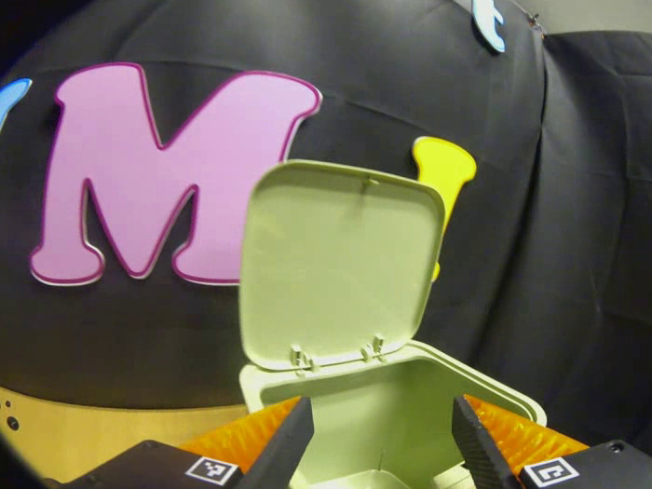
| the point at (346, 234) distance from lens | 25 cm. |
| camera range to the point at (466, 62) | 43 cm. |
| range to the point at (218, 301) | 37 cm. |
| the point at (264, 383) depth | 22 cm. |
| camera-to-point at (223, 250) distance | 36 cm. |
